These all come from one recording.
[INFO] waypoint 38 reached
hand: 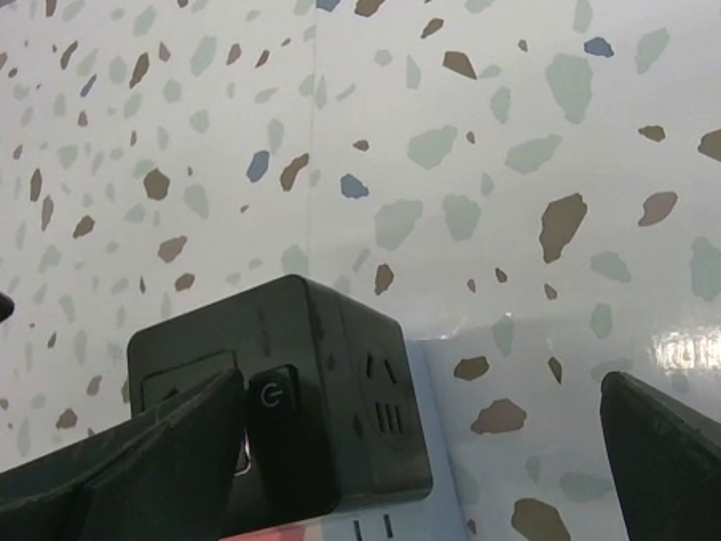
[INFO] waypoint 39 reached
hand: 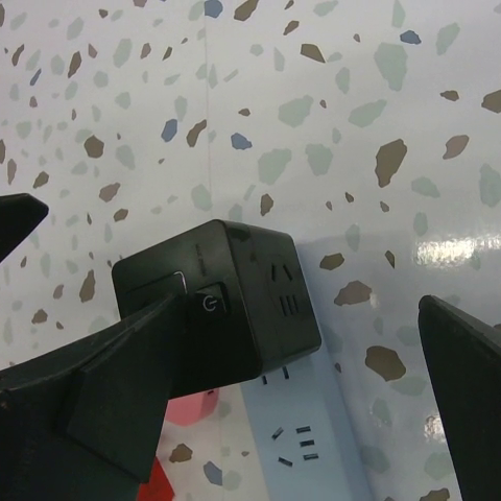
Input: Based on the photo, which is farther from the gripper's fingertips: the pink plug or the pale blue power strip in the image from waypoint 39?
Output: the pink plug
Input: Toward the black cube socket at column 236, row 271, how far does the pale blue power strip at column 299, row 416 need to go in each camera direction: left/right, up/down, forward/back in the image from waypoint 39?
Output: left 2.1 centimeters, then up 7.2 centimeters, then back 5.0 centimeters
